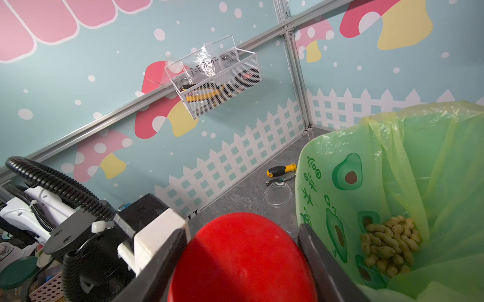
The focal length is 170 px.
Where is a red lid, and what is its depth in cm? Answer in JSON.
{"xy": [242, 261], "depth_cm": 7.7}
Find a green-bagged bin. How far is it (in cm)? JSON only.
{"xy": [402, 164], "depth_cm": 24.6}
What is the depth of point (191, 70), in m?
0.529
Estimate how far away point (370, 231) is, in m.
0.286
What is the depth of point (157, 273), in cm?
6.6
